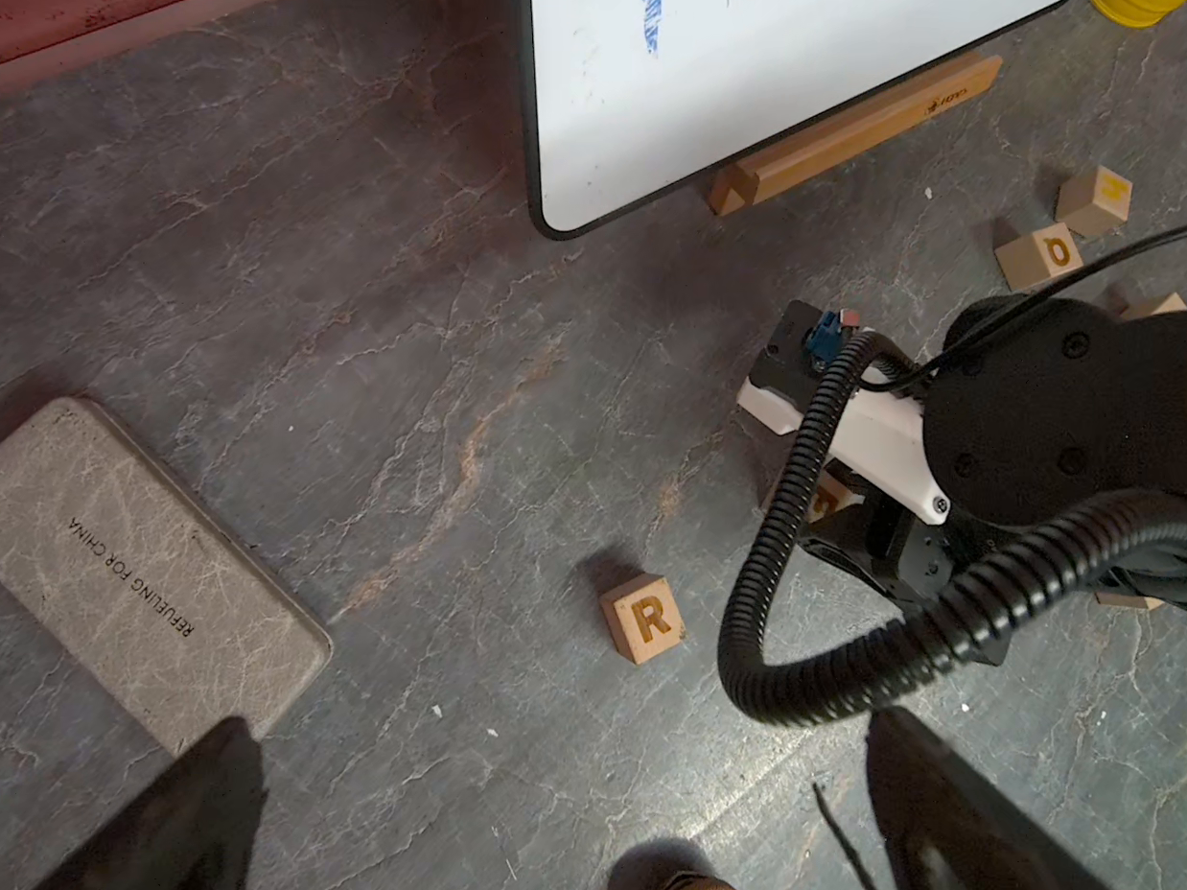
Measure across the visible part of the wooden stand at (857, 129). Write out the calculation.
Actual span ≈ 19.5 cm
Opposite edges: (708, 200), (1002, 61)
Span in the image = √((1002 − 708)² + (200 − 61)²) = 325 px
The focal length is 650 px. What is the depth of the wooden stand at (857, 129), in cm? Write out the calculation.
Depth = focal length × actual span / span in the image = 650 × 19.5 / 325 = 39.0 cm
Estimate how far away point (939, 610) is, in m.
0.118
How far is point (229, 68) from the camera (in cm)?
35.9
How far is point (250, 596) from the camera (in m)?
0.279
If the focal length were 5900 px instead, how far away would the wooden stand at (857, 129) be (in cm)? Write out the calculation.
Depth = focal length × actual span / span in the image = 5900 × 19.5 / 325 = 354.0 cm
